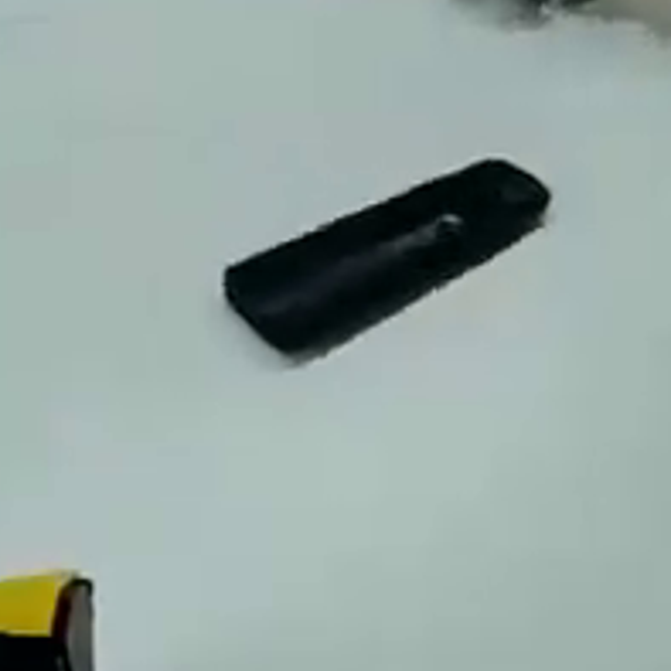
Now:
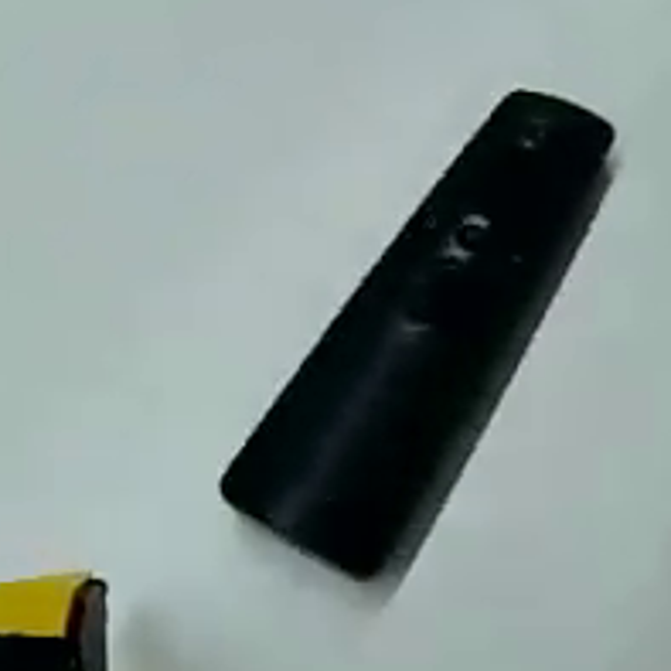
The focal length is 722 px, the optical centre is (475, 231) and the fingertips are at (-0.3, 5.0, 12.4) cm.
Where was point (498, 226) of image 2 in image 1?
[461, 224]
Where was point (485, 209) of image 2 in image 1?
[459, 215]
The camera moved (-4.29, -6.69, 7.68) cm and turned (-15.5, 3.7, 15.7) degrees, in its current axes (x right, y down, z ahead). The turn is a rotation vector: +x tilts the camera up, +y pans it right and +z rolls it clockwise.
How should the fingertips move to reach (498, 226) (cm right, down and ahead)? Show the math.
Same point in image 1: (461, 224)
Lens distortion: small
Without the rotation = (461, 224) rotated by (15.5, -3.7, -15.7) degrees = (384, 36)
Shift in y = 36 - 226 = -190 px
Pixels from centre = 36 - 231 = -195 px
Depth = (focal length × move down - pixels from centre × move ahead) / shift = (722 × (-6.69) - (-195) × 7.68) / (-190) = (-4830.18 - (-1497.6)) / (-190) = -3332.58 / (-190) = 17.5 cm
Right of the camera = (x - centre x) × depth / focal length = (498 - 475) × 17.5 / 722 = 0.6 cm
Down from the camera = (y - centre y) × depth / focal length = (226 - 231) × 17.5 / 722 = -0.1 cm
From the fingertips = (right, down, depth) - fingertips = (0.6, -0.1, 17.5) - (-0.3, 5.0, 12.4) = (0.9, -5.1, 5.1) cm
Between the fingers? no
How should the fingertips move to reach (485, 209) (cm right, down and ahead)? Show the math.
Same point in image 1: (459, 215)
Lens distortion: small
Without the rotation = (459, 215) rotated by (15.5, -3.7, -15.7) degrees = (379, 27)
Shift in y = 27 - 209 = -182 px
Pixels from centre = 27 - 231 = -204 px
Depth = (focal length × move down - pixels from centre × move ahead) / shift = (722 × (-6.69) - (-204) × 7.68) / (-182) = (-4830.18 - (-1566.72)) / (-182) = -3263.46 / (-182) = 17.9 cm
Right of the camera = (x - centre x) × depth / focal length = (485 - 475) × 17.9 / 722 = 0.2 cm
Down from the camera = (y - centre y) × depth / focal length = (209 - 231) × 17.9 / 722 = -0.5 cm
From the fingertips = (right, down, depth) - fingertips = (0.2, -0.5, 17.9) - (-0.3, 5.0, 12.4) = (0.5, -5.5, 5.5) cm
Between the fingers? no
